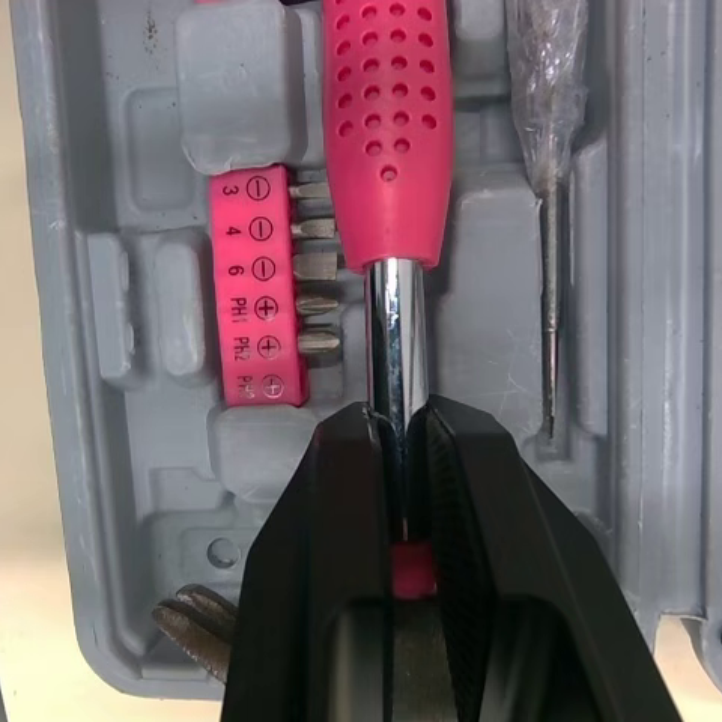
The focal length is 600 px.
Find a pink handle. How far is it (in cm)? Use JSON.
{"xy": [387, 101], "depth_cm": 9.5}
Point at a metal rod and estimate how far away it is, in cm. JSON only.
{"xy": [393, 285], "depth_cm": 9.8}
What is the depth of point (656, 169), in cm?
10.3
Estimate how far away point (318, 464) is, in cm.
7.5
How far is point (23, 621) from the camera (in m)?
0.16
